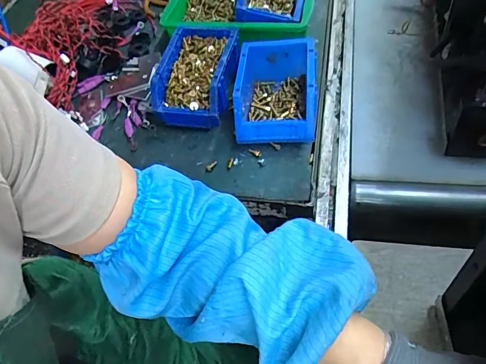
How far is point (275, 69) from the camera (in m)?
0.515
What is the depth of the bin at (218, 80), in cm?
59.6
